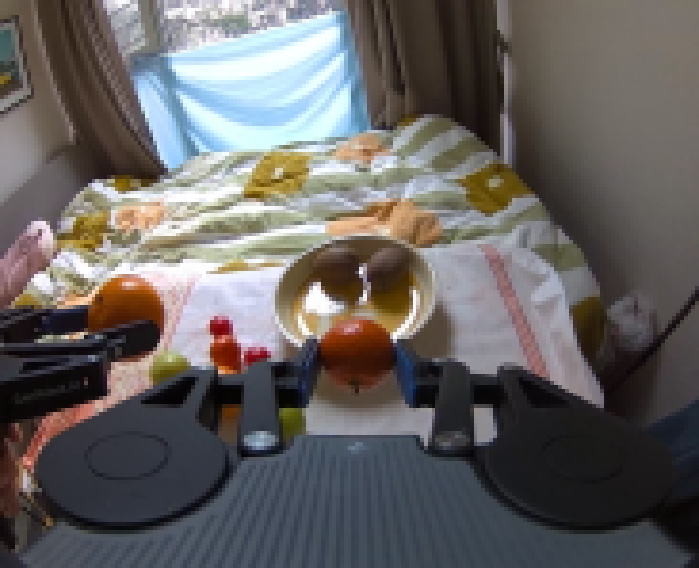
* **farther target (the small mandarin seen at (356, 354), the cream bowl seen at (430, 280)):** cream bowl
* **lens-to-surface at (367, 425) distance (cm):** 28.8
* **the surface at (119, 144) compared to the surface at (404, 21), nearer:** surface at (404, 21)
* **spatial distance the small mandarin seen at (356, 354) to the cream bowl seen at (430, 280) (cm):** 26.8
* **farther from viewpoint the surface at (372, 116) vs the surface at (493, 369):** surface at (372, 116)
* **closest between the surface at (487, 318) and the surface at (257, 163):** surface at (487, 318)
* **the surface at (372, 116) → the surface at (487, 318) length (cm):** 121.3
